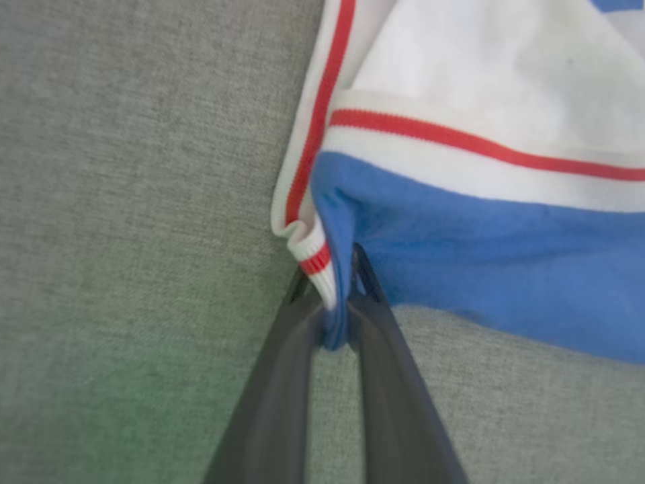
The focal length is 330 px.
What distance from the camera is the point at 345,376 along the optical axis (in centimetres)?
10.2

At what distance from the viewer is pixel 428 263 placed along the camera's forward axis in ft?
0.329

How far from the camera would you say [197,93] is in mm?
91

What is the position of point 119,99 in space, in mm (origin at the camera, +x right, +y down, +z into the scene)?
(-56, -39, 87)

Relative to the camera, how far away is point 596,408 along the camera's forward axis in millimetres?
123

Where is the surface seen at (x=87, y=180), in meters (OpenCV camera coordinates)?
(-0.063, -0.017, 0.086)

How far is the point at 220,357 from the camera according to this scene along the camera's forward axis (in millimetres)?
95

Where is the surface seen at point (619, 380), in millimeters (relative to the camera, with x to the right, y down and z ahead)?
(116, 54, 125)

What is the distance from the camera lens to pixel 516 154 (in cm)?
10.1

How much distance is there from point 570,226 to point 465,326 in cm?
4.8

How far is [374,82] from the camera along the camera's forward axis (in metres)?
0.091

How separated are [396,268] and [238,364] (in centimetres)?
5.4

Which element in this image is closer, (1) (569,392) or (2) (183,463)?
(2) (183,463)

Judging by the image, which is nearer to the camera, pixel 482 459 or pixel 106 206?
pixel 106 206

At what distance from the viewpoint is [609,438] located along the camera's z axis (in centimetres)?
12.6

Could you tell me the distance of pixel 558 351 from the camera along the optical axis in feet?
0.386

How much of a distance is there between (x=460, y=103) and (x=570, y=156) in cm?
4.2

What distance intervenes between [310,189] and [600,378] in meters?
0.133

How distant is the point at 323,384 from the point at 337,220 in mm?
52

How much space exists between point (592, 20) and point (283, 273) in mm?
128

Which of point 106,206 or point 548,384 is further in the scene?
point 548,384
